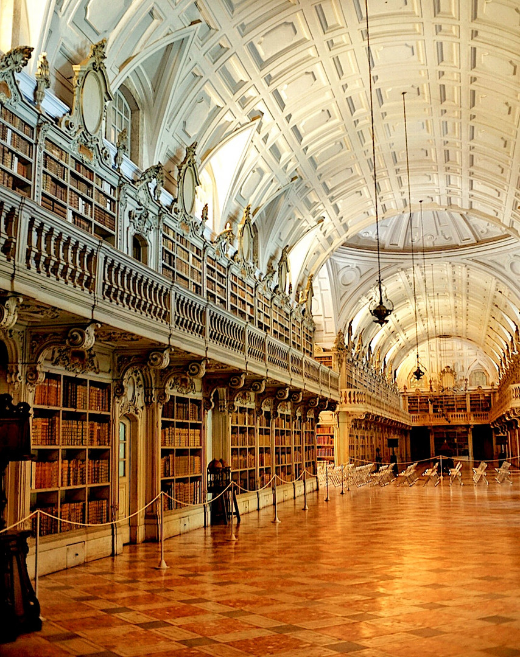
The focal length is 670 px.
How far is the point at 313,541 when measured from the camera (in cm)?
1142

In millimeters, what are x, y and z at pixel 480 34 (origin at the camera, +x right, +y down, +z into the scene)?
(4711, -6284, 14336)

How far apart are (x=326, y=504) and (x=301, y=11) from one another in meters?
12.5

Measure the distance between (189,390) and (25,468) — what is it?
5.77 metres

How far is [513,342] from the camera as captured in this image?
4000 centimetres

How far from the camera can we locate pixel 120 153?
11375 mm

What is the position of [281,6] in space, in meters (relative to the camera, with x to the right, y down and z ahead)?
(0.44, -6.49, 13.55)

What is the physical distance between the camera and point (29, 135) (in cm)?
897

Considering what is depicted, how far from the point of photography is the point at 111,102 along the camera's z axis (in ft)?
39.0

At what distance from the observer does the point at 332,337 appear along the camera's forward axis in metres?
30.5

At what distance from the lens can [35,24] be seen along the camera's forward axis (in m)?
9.38

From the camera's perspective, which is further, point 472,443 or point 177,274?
point 472,443

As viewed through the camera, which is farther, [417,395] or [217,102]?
[417,395]

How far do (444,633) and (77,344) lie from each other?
520 cm

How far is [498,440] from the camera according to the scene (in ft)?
184

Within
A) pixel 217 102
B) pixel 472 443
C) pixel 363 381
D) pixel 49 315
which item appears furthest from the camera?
pixel 472 443

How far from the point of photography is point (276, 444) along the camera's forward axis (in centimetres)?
2048

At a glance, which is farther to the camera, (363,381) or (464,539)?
(363,381)

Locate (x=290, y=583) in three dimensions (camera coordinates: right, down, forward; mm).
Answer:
(350, 2965, 7797)

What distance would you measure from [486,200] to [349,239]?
7.99m

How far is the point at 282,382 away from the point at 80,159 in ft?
29.4

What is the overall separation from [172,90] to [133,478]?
24.3 ft

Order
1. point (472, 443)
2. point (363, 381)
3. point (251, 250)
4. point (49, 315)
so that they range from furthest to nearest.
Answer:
point (472, 443)
point (363, 381)
point (251, 250)
point (49, 315)
